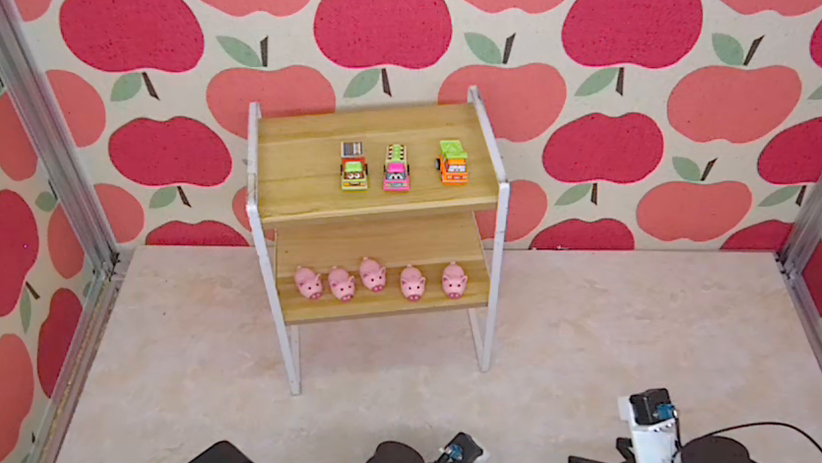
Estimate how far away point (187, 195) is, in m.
1.191
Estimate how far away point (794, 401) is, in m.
1.047
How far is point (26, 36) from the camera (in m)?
0.969
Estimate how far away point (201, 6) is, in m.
0.946
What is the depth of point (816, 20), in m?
0.967
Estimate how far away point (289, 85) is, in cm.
104.0
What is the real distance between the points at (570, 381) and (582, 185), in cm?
32.8
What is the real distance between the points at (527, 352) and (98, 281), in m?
0.750
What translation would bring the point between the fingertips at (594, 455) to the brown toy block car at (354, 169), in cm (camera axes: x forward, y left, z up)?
-0.6, 27.4, 32.7
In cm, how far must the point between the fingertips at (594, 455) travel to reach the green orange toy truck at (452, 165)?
37.2
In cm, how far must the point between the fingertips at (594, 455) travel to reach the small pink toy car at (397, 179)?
38.8
